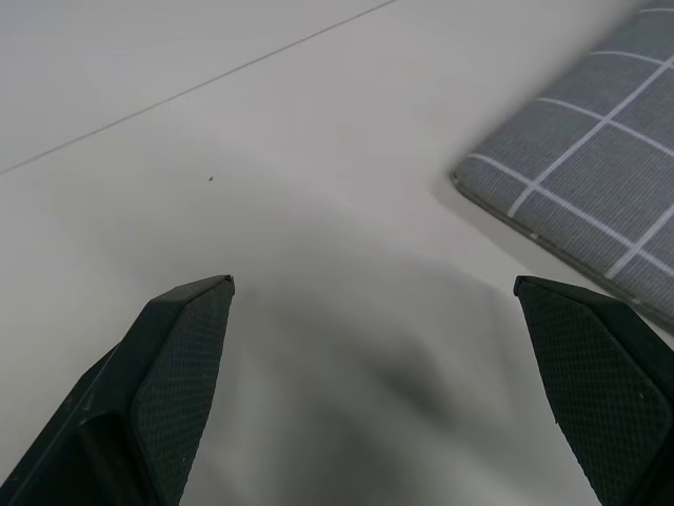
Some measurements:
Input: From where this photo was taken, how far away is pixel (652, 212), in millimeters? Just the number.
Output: 132
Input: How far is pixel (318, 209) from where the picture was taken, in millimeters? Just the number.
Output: 147
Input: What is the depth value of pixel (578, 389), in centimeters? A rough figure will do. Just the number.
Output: 7
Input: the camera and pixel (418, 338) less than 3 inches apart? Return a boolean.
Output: false
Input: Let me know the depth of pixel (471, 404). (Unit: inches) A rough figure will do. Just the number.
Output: 4
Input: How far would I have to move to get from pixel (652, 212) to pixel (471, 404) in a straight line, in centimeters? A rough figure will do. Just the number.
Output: 9
